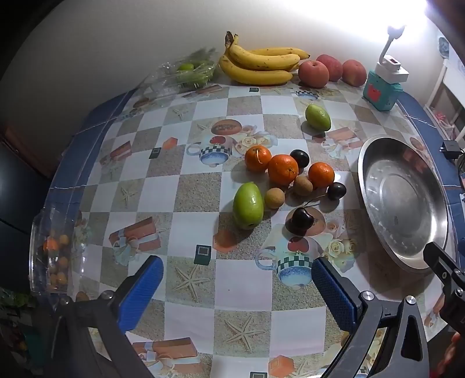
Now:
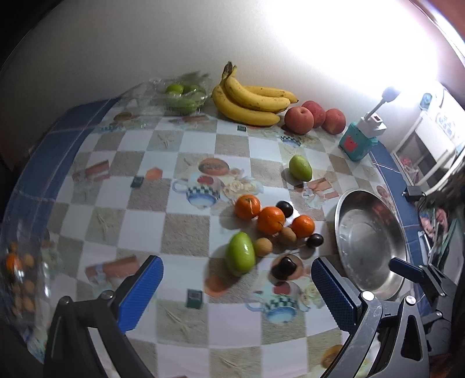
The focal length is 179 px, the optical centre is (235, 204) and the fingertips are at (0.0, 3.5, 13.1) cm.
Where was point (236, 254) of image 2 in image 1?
[241, 204]
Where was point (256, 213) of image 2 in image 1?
[266, 163]
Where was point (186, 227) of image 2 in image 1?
[198, 185]
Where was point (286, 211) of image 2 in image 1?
[301, 159]
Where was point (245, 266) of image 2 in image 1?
[251, 217]
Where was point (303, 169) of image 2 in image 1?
[320, 117]
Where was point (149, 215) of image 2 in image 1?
[165, 180]
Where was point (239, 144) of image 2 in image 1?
[251, 104]
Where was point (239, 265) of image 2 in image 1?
[244, 216]
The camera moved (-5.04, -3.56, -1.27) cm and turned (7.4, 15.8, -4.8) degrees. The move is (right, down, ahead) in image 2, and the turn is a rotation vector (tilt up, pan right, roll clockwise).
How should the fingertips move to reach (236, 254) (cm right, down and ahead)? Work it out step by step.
In image 1: (241, 204)
Lens distortion: small
Corrected for the turn = (241, 204) rotated by (-7.4, -15.8, 4.8) degrees = (190, 226)
Parallax in x = 190 - 236 = -46 px
Pixels from centre = 190 - 235 = -45 px
Depth = (focal length * move right - pixels from centre * move ahead) / parallax = (179 * (-5.04) - (-45) * (-1.27)) / (-46) = (-902.16 - 57.15) / (-46) = -959.31 / (-46) = 20.9 cm
Right of the camera = (x - centre x) * depth / focal length = (236 - 235) * 20.9 / 179 = 0.1 cm
Down from the camera = (y - centre y) * depth / focal length = (254 - 204) * 20.9 / 179 = 5.8 cm
From the fingertips = (right, down, depth) - fingertips = (0.1, 5.8, 20.9) - (0.0, 3.5, 13.1) = (0.1, 2.3, 7.8) cm
Between the fingers? no
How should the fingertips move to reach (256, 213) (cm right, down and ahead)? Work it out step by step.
In image 1: (266, 163)
Lens distortion: small
Corrected for the turn = (266, 163) rotated by (-7.4, -15.8, 4.8) degrees = (218, 188)
Parallax in x = 218 - 256 = -38 px
Pixels from centre = 218 - 235 = -17 px
Depth = (focal length * move right - pixels from centre * move ahead) / parallax = (179 * (-5.04) - (-17) * (-1.27)) / (-38) = (-902.16 - 21.59) / (-38) = -923.75 / (-38) = 24.3 cm
Right of the camera = (x - centre x) * depth / focal length = (256 - 235) * 24.3 / 179 = 2.9 cm
Down from the camera = (y - centre y) * depth / focal length = (213 - 204) * 24.3 / 179 = 1.2 cm
From the fingertips = (right, down, depth) - fingertips = (2.9, 1.2, 24.3) - (0.0, 3.5, 13.1) = (2.9, -2.3, 11.2) cm
Between the fingers? no
